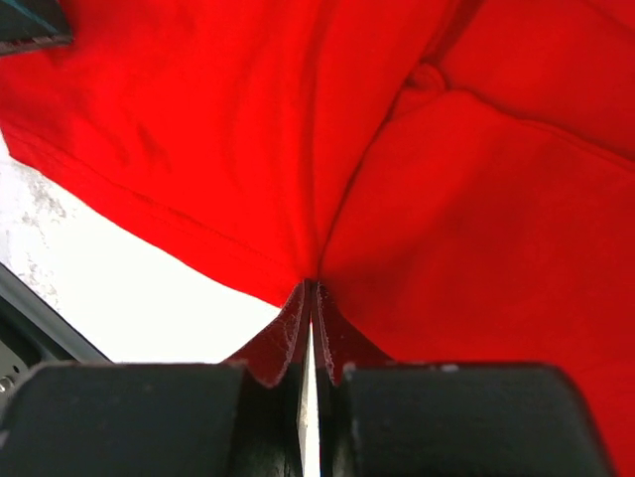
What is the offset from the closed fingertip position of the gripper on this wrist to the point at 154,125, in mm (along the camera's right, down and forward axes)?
(-61, -65, 1)

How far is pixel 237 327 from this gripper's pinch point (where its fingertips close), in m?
0.051

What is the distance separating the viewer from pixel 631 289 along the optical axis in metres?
0.107

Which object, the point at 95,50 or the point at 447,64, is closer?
the point at 447,64

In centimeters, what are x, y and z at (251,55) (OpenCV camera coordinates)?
(-2.1, -5.9, 12.4)

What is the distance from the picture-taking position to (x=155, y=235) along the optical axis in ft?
0.560

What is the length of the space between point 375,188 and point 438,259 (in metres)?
0.031

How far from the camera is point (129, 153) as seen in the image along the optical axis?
159mm

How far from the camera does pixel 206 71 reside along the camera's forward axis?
0.133m

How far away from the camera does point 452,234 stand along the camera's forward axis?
0.121 meters

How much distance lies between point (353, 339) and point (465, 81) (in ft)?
0.254

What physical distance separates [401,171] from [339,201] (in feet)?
0.073

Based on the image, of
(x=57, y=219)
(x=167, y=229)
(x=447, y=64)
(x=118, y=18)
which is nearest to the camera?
(x=447, y=64)

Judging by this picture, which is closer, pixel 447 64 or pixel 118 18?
pixel 447 64

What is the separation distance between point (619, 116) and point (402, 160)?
0.056m

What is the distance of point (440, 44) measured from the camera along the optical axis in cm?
10.7

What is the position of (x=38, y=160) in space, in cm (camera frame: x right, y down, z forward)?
(-13.3, -3.8, 18.3)

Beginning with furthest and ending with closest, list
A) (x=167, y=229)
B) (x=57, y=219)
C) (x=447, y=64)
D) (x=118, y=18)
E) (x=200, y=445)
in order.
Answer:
(x=57, y=219) > (x=167, y=229) > (x=118, y=18) > (x=447, y=64) > (x=200, y=445)

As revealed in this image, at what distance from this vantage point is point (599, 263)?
108mm

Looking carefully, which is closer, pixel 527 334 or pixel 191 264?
pixel 527 334

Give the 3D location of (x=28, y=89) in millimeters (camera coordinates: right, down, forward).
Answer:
(-124, -64, 166)

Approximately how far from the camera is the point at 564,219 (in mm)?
109

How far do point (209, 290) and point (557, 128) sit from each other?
14.7cm

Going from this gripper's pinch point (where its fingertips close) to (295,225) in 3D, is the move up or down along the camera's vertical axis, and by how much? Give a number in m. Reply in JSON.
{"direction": "up", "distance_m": 0.026}

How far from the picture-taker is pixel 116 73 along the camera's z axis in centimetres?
14.6

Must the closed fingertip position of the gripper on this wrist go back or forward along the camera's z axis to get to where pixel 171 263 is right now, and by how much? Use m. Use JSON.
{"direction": "forward", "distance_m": 0.035}

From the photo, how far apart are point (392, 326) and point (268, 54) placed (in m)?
0.100
